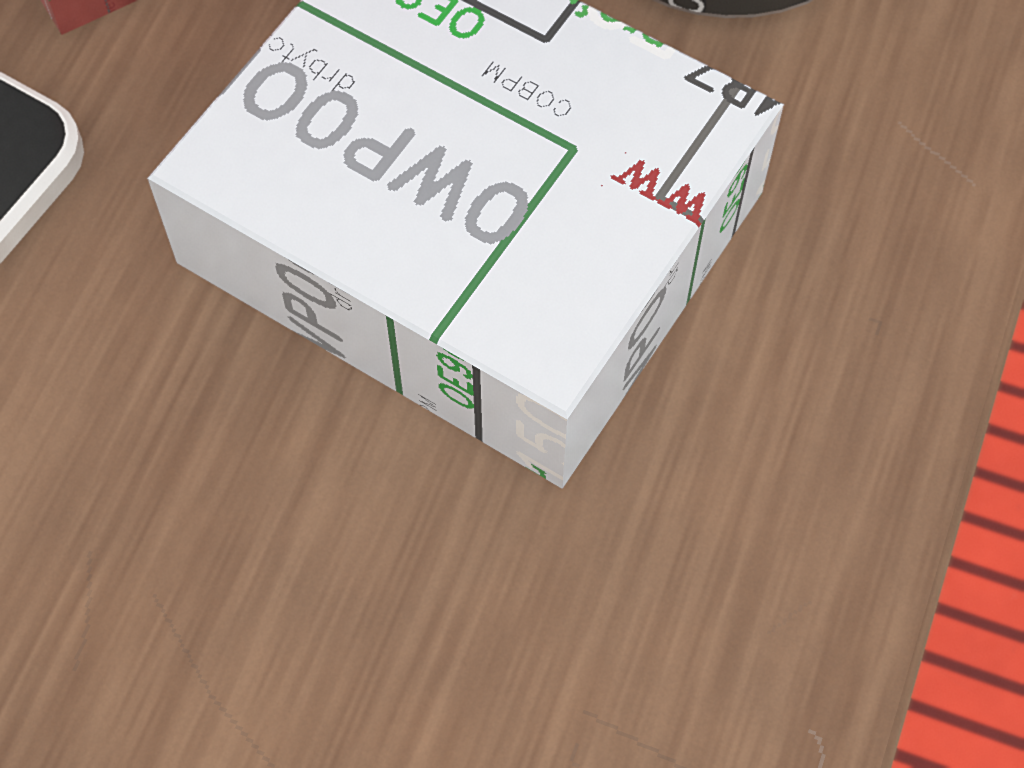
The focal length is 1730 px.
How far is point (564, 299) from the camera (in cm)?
29.2
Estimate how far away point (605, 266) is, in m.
0.29
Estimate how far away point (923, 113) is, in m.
0.35
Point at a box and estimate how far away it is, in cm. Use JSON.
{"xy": [472, 202], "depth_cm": 30.0}
